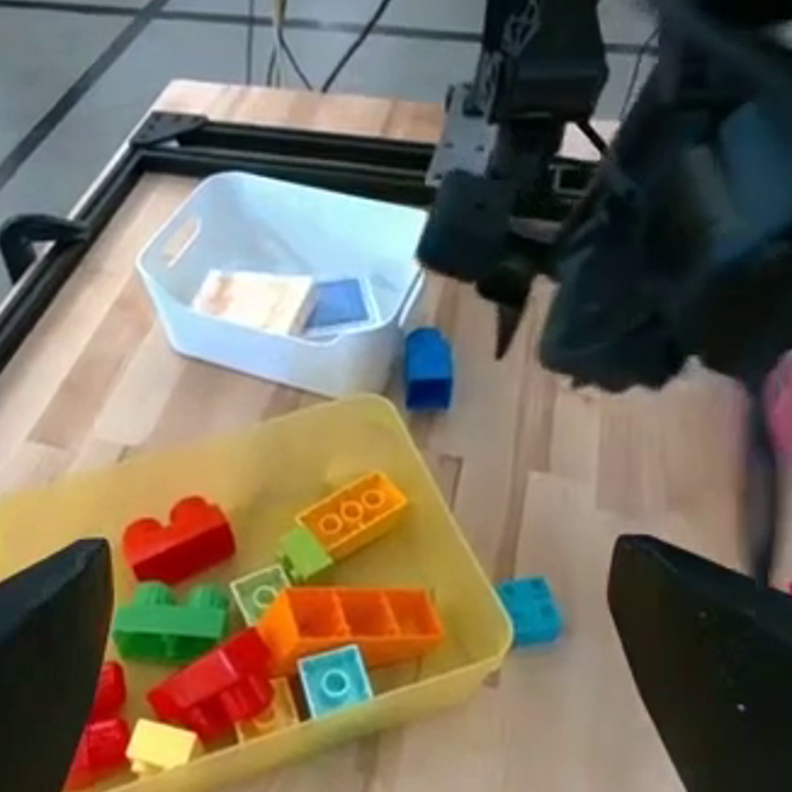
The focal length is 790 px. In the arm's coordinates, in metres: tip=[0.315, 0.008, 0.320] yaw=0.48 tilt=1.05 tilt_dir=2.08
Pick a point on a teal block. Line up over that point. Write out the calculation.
Teal block: pixel (334, 679)
Spot straight below the gripper: below the picture
Error right in the picture ≈ -0.008 m
Error up in the picture ≈ 0.106 m
Picture right, in the arm's axes = (cos(yaw), sin(yaw)) = (cos(0.48), sin(0.48)) = (0.887, 0.462)
Picture up, in the arm's axes = (-sin(yaw), cos(yaw)) = (-0.462, 0.887)
Move = error right × picture right + error up × picture up = -0.008 × (0.887, 0.462) + 0.106 × (-0.462, 0.887) = (-0.056, 0.090) m
Goal = tip + move = (0.315, 0.008) + (-0.056, 0.090) = (0.259, 0.098) m
Length of the move = √((-0.056)² + 0.090²) = 0.106 m
Lined up to begin with (within 0.02 m)? 0.106 ≥ 0.02, so no
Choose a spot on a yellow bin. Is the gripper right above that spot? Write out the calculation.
Yellow bin: pixel (266, 470)
Spot straight below the gripper: below the picture
Error right in the picture ≈ -0.047 m
Error up in the picture ≈ 0.256 m
Picture right, in the arm's axes = (cos(yaw), sin(yaw)) = (cos(0.48), sin(0.48)) = (0.887, 0.462)
Picture up, in the arm's axes = (-sin(yaw), cos(yaw)) = (-0.462, 0.887)
Move = error right × picture right + error up × picture up = -0.047 × (0.887, 0.462) + 0.256 × (-0.462, 0.887) = (-0.160, 0.205) m
Goal = tip + move = (0.315, 0.008) + (-0.160, 0.205) = (0.155, 0.213) m
Length of the move = √((-0.160)² + 0.205²) = 0.260 m
Lined up (within 0.02 m)? 0.260 ≥ 0.02, so no
